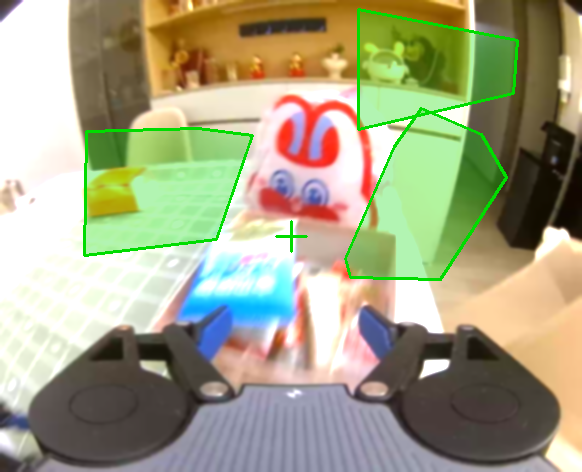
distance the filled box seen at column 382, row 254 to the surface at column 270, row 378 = 20.1 centimeters
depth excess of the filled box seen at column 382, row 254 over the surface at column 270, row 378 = 13.5 centimeters
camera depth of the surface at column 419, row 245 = 143.8 centimeters
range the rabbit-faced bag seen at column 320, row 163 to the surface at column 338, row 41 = 128.1 centimeters
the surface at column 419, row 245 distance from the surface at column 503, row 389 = 154.6 centimeters
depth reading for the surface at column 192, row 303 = 20.3 centimeters
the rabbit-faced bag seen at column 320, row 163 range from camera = 31.4 centimeters
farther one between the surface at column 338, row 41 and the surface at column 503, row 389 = The surface at column 338, row 41
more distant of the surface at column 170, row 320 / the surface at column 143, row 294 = The surface at column 143, row 294
